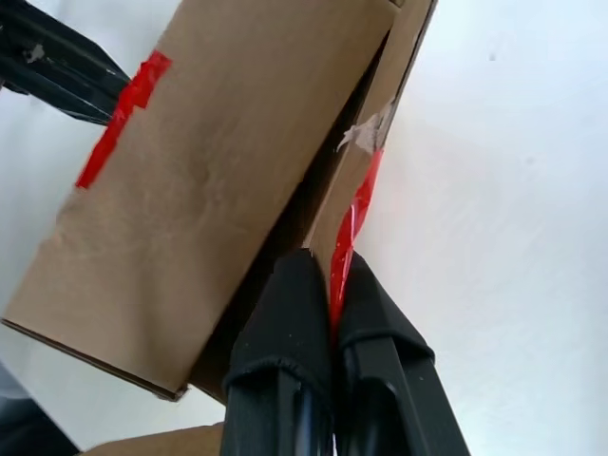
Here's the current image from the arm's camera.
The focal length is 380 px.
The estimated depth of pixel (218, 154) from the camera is 11.2 cm.
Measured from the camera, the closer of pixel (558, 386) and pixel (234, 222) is pixel (234, 222).
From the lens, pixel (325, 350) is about 6.1 cm away.
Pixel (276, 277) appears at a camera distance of 7.2 cm.
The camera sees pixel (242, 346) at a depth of 6.1 cm.
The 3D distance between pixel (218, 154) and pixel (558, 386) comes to 18.3 cm.
